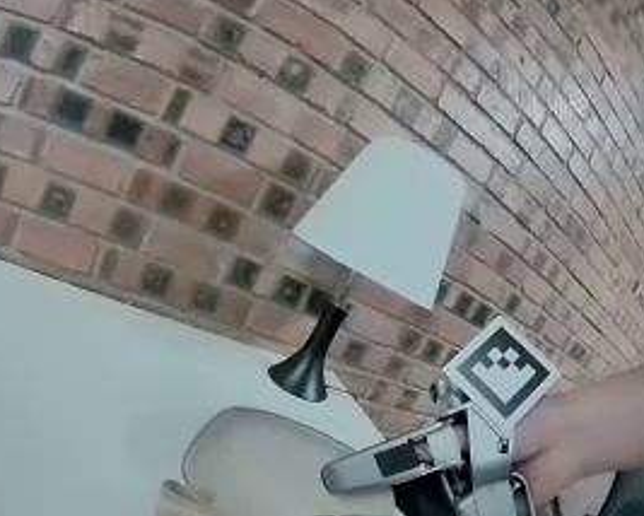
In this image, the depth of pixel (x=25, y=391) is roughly 23.7 cm.
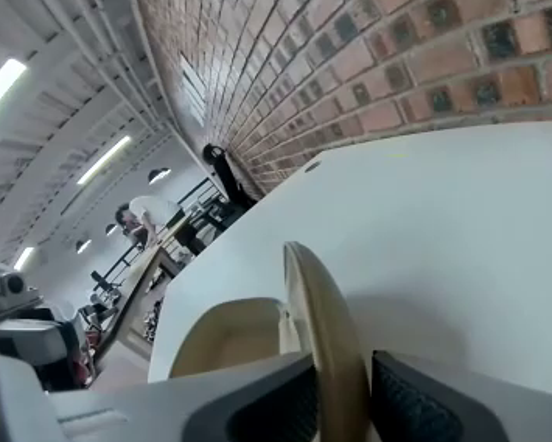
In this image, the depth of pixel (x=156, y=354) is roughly 35.5 cm.
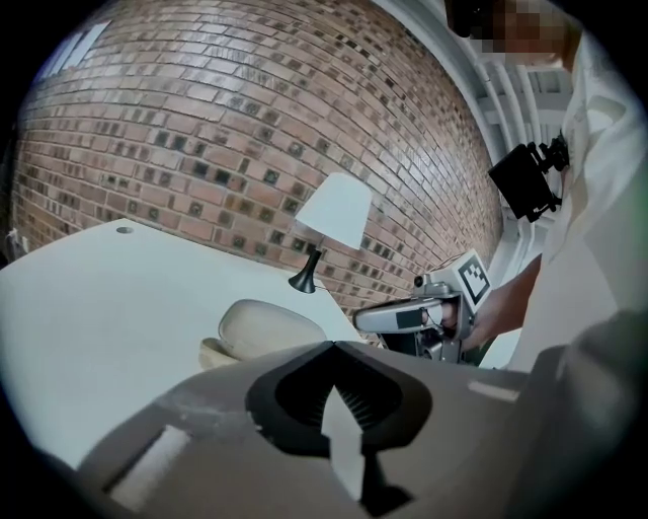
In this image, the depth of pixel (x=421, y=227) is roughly 79.1 cm.
